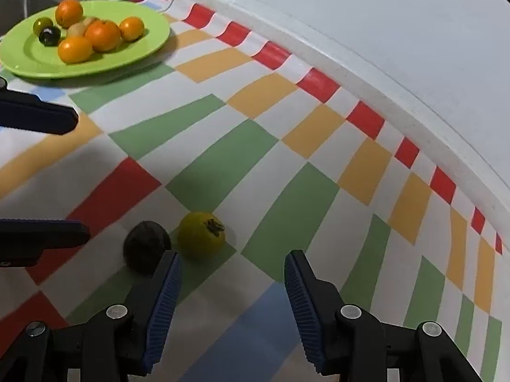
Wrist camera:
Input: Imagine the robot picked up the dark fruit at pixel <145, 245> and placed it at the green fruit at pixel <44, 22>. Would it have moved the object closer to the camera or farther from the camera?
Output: Farther
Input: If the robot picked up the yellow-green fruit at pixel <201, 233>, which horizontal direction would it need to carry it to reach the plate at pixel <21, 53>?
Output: Left
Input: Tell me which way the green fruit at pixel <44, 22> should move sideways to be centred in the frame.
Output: Right
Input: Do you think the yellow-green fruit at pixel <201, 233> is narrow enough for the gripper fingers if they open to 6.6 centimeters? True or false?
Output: True
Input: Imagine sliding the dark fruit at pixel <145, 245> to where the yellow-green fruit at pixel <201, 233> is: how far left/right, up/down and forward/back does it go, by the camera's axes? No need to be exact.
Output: Right by 3 centimeters / up by 1 centimeter / forward by 1 centimeter
